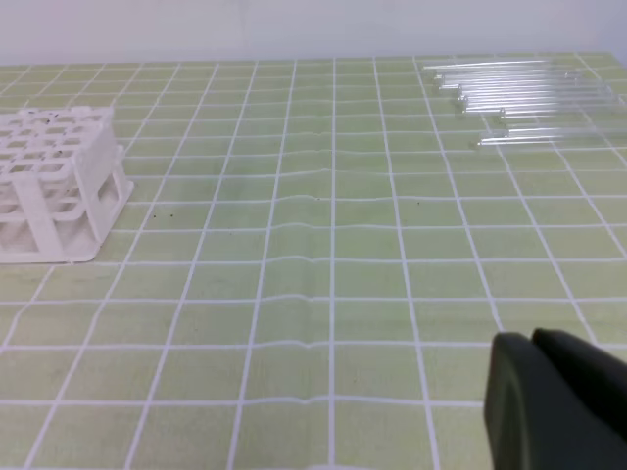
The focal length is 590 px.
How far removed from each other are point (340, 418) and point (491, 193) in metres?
0.239

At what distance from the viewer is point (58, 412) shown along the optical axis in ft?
0.981

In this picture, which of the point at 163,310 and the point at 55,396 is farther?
the point at 163,310

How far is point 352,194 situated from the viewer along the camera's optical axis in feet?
1.501

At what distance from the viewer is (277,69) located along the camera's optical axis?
70.0 centimetres

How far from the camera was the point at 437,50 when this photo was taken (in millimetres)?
718

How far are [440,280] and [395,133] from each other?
8.42 inches

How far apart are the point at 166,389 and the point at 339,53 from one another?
0.535 metres

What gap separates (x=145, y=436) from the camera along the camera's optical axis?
0.934 feet

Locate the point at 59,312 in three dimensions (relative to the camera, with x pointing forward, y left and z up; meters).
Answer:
(0.361, 0.147, -0.037)

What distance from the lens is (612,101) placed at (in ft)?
1.898

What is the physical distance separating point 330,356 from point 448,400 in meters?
0.065

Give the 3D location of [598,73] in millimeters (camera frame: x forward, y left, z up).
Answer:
(638, -314, 189)

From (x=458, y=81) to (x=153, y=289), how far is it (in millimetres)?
421

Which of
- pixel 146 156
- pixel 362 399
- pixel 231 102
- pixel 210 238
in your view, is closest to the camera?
pixel 362 399

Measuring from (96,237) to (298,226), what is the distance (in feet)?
0.454

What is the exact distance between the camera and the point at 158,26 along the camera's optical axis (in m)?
0.724

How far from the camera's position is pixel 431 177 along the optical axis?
473mm

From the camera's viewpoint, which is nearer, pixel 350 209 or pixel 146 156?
pixel 350 209

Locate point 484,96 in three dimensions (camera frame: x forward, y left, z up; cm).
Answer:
(60.0, -18.2, 15.5)

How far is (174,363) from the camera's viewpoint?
0.322 m

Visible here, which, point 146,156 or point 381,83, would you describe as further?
point 381,83

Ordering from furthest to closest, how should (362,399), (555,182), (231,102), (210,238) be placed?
(231,102) > (555,182) > (210,238) > (362,399)
